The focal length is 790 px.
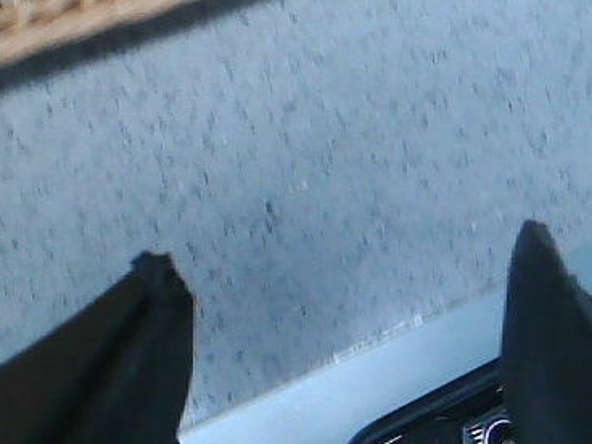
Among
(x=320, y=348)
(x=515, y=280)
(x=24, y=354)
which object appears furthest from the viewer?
(x=320, y=348)

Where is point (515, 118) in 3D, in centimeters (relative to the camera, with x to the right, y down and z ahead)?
(8.8, -4.1, 31.0)

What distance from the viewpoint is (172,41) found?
0.313 metres

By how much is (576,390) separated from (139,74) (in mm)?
248

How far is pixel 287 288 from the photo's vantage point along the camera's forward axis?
0.301 metres

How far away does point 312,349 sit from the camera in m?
0.298

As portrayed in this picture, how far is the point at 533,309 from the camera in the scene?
112 mm

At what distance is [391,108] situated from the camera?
311 mm

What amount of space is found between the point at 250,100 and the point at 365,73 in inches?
1.88

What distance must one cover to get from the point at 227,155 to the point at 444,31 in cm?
10.2

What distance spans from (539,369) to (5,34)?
7.82 inches

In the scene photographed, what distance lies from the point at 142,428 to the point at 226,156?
0.697ft

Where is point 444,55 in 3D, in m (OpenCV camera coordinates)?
(0.061, -0.068, 0.314)

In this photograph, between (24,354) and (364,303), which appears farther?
(364,303)

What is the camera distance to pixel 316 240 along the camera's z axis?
30.3 centimetres

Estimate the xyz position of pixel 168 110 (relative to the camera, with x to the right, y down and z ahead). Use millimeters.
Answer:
(-50, -44, 309)

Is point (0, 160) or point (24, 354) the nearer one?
point (24, 354)

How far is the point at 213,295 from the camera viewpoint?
11.82 inches

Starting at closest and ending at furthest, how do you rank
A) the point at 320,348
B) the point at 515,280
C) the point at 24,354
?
the point at 24,354, the point at 515,280, the point at 320,348

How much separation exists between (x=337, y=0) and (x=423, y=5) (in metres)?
0.036

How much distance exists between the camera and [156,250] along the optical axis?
0.303 m

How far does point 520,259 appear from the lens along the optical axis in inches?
4.70
